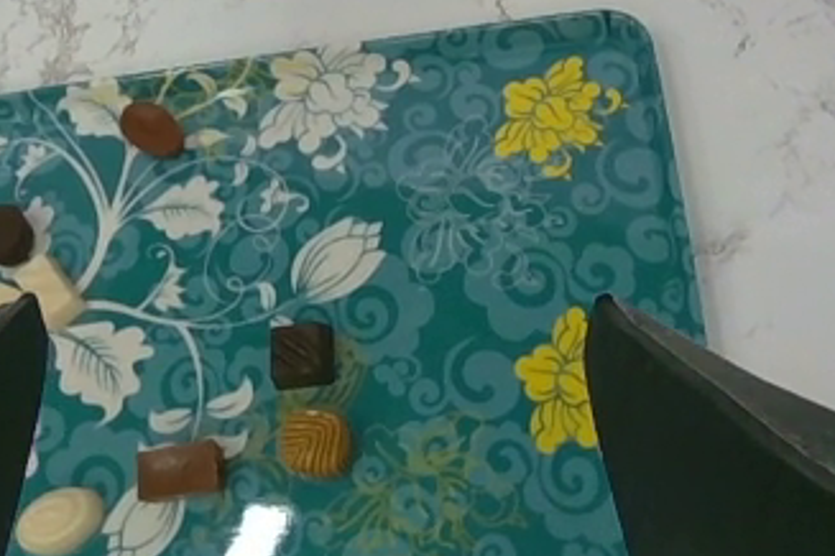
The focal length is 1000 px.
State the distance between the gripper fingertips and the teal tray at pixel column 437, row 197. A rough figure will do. approximately 32 cm
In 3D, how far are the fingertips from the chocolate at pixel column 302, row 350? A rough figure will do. approximately 28 cm
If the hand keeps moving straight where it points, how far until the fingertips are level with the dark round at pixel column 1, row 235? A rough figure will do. approximately 22 cm
